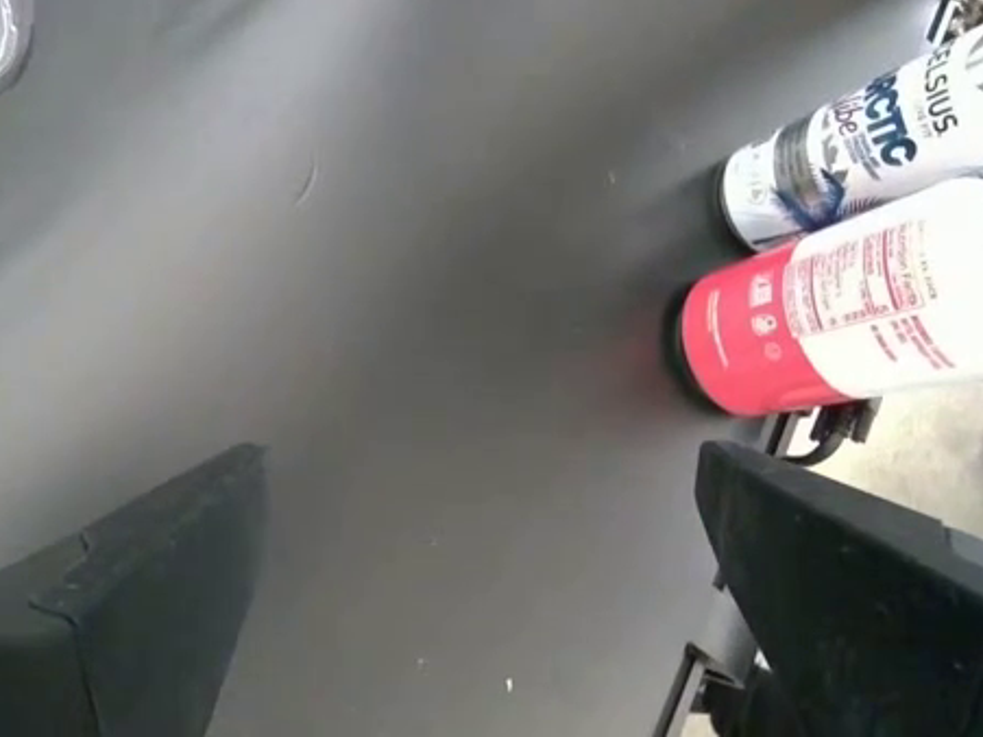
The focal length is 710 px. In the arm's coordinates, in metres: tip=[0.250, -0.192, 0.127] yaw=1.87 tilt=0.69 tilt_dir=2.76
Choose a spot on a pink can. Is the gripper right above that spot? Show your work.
Pink can: at (881, 304)
Going straight down, the gripper lands at: (258, 475)
Gap right in the image ≈ 0.172 m
Gap up in the image ≈ 0.053 m
Image right, in the arm's axes = (cos(yaw), sin(yaw)) = (cos(1.87), sin(1.87)) = (-0.295, 0.956)
Image up, in the arm's axes = (-sin(yaw), cos(yaw)) = (-0.956, -0.295)
Move = gap right · image right + gap up · image up = 0.172 · (-0.295, 0.956) + 0.053 · (-0.956, -0.295) = (-0.101, 0.149) m
New position = tip + move = (0.250, -0.192) + (-0.101, 0.149) = (0.149, -0.043) m
Distance to move = √((-0.101)² + 0.149²) = 0.180 m
Lined up (within 0.02 m)? 0.180 ≥ 0.02, so no
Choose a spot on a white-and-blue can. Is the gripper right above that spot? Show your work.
White-and-blue can: at (914, 114)
Going straight down, the gripper lands at: (258, 475)
Gap right in the image ≈ 0.208 m
Gap up in the image ≈ 0.127 m
Image right, in the arm's axes = (cos(yaw), sin(yaw)) = (cos(1.87), sin(1.87)) = (-0.295, 0.956)
Image up, in the arm's axes = (-sin(yaw), cos(yaw)) = (-0.956, -0.295)
Move = gap right · image right + gap up · image up = 0.208 · (-0.295, 0.956) + 0.127 · (-0.956, -0.295) = (-0.183, 0.161) m
New position = tip + move = (0.250, -0.192) + (-0.183, 0.161) = (0.067, -0.031) m
Distance to move = √((-0.183)² + 0.161²) = 0.244 m
Lined up (within 0.02 m)? 0.244 ≥ 0.02, so no
